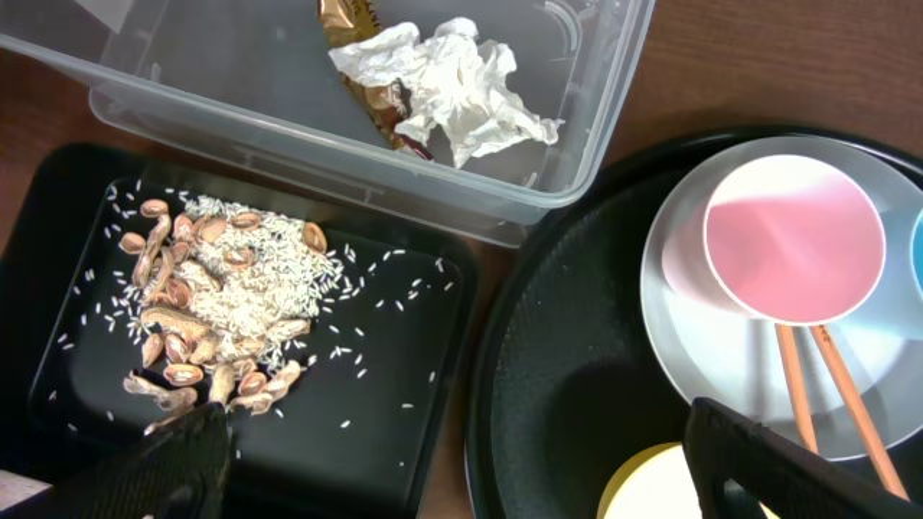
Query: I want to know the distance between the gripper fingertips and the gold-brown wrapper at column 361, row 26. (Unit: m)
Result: ~0.284 meters
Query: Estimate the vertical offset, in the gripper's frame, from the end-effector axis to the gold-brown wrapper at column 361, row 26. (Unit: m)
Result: 0.076 meters up
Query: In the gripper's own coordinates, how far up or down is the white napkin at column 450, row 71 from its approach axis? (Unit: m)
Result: 0.052 meters up
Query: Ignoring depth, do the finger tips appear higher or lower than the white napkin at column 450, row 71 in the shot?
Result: lower
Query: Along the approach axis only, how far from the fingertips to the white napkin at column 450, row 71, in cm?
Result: ~21.9 centimeters
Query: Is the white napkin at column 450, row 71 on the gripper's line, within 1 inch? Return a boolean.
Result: false
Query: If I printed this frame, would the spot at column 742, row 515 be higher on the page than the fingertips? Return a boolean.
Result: false
